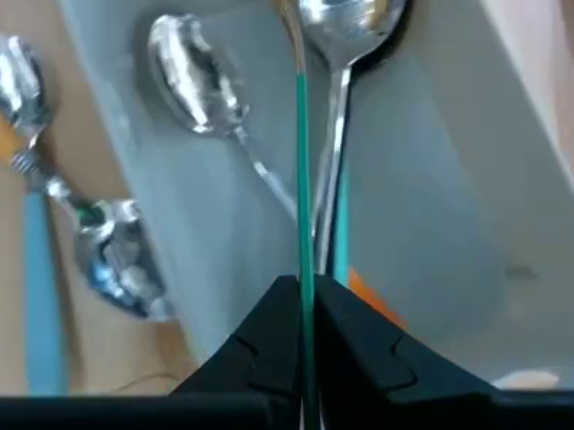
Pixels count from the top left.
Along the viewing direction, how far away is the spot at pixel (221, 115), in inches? 7.9 inches
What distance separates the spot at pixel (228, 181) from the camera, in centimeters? 20.5 centimeters
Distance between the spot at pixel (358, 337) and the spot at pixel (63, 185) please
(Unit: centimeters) 17.1 centimeters
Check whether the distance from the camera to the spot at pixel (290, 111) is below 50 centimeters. yes
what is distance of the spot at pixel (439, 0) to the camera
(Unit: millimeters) 191 millimeters
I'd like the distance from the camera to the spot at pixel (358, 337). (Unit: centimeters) 7.5 centimeters
